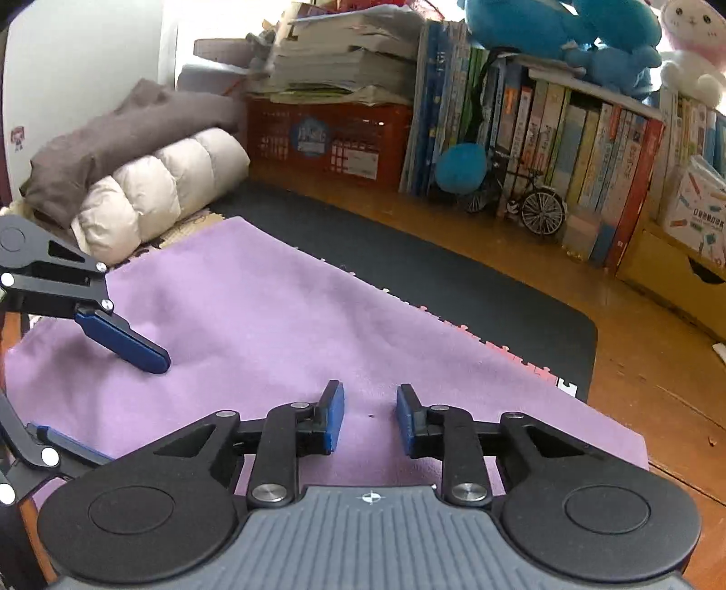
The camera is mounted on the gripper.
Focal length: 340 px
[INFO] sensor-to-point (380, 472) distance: 125 millimeters
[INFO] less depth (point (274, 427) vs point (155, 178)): Point (274, 427)
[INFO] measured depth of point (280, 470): 64 millimeters
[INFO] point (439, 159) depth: 439 millimeters
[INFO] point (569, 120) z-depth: 358 millimeters
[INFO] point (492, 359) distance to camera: 170 millimeters
